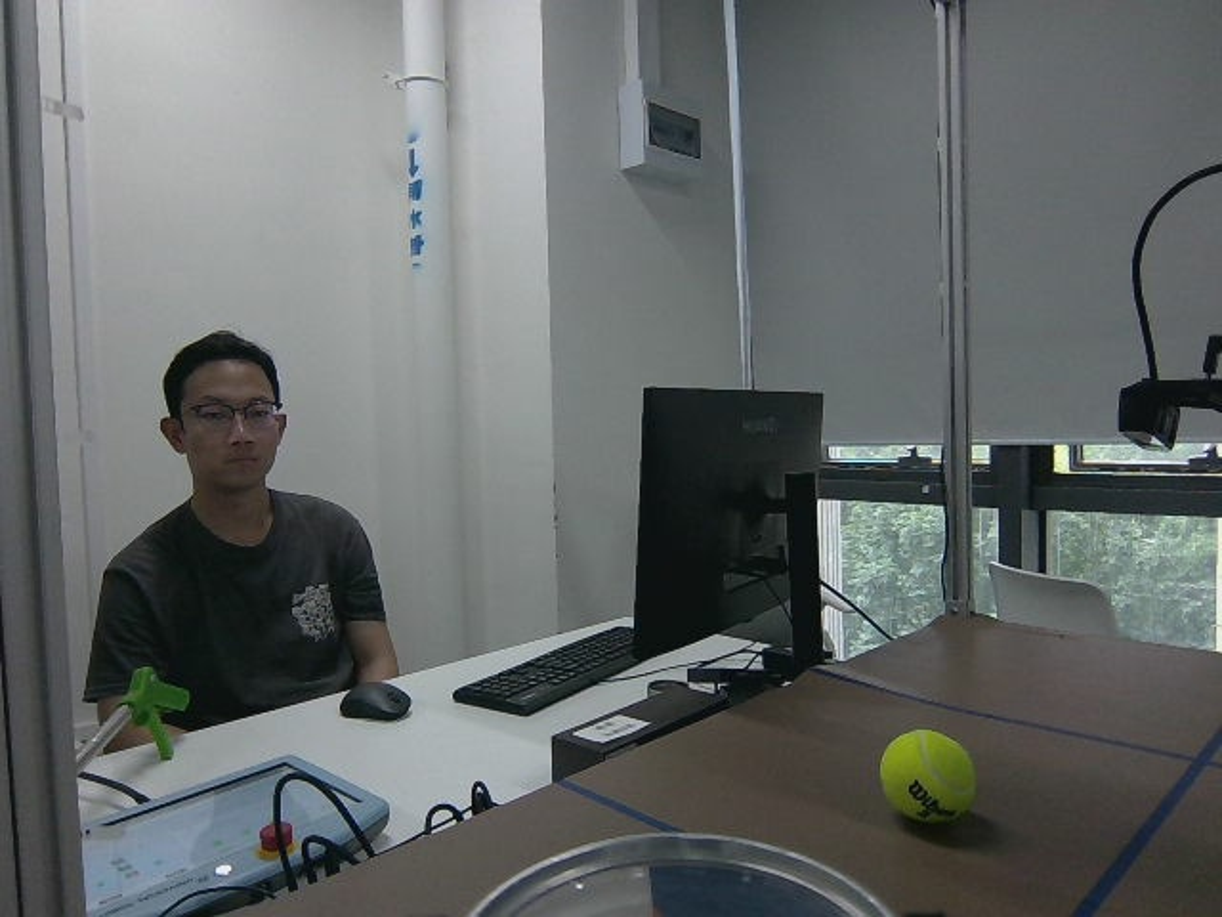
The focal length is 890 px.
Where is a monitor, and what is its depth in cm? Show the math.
Position in the image: (718, 533)
Edges: (727, 629), (734, 390)
Size in pixels = √((734 − 727)² + (629 − 390)²) = 239 px
True size ≈ 31.8 cm
Distance from the camera = focal length × true size / size in pixels = 890 × 31.8 / 239 = 118.4 cm
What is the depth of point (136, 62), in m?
2.31
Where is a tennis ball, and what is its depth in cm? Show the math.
Position in the image: (927, 772)
Edges: (881, 776), (974, 776)
Size in pixels = 974 − 881 = 93 px
True size ≈ 6.7 cm
Distance from the camera = focal length × true size / size in pixels = 890 × 6.7 / 93 = 64.1 cm
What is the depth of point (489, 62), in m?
2.56
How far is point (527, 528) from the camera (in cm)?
253.2
